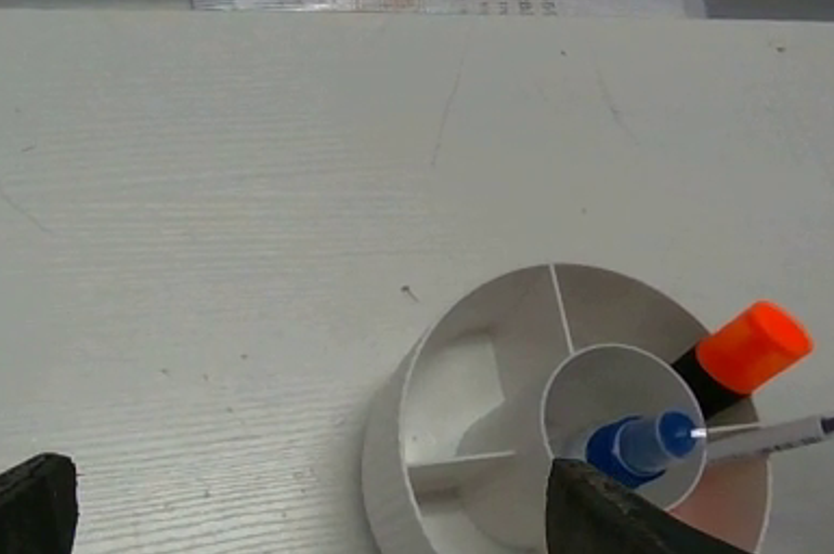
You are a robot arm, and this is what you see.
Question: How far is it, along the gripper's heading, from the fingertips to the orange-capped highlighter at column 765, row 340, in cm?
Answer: 12.1 cm.

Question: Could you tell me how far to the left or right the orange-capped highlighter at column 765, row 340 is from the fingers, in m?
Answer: 0.157 m to the right.

